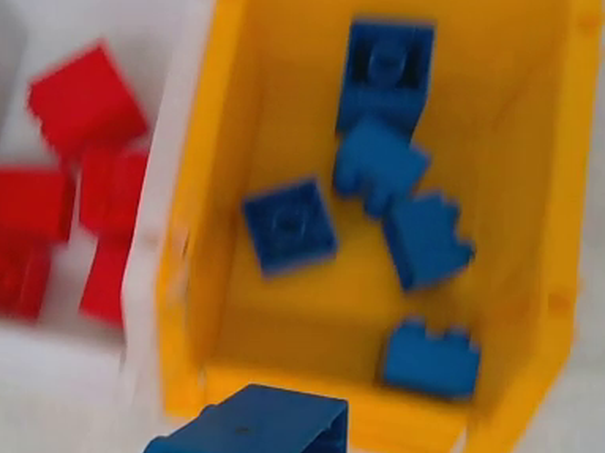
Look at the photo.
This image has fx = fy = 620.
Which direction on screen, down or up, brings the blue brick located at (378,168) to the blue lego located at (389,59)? up
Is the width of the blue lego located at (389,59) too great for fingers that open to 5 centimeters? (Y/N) N.
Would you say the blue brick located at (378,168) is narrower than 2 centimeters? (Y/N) N.
